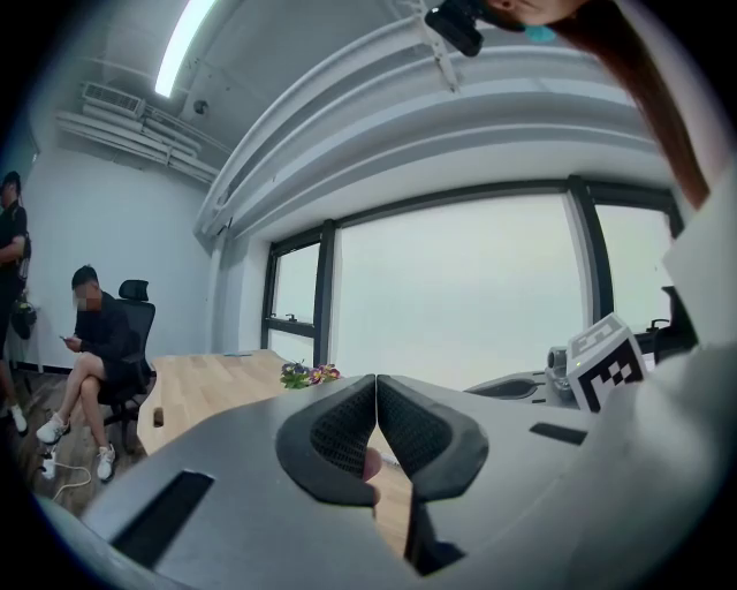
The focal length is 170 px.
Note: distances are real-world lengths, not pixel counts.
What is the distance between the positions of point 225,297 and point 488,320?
2.622 meters

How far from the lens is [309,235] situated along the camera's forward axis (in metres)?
1.454

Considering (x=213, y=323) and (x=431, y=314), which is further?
(x=213, y=323)

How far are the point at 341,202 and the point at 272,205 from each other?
0.805m

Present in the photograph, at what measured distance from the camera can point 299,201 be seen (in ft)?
3.780

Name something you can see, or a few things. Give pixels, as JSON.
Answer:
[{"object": "marker", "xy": [388, 460]}]

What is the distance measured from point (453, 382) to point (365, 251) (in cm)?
99.7

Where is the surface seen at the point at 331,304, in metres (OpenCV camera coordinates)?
(-0.307, 0.091, 1.286)

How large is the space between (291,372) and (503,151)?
48.54 inches

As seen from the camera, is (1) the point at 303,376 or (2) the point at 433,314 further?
(2) the point at 433,314

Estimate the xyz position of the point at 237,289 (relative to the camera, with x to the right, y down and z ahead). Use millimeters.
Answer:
(-1400, -30, 1556)

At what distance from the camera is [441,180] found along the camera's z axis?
825mm

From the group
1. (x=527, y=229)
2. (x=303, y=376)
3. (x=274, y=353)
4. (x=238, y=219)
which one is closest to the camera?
(x=303, y=376)

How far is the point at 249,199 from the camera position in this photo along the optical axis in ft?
4.711

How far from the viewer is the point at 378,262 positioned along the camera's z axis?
115.9 cm

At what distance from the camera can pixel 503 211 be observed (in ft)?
2.588

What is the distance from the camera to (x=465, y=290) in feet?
2.852

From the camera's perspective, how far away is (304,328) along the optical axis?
53.01 inches
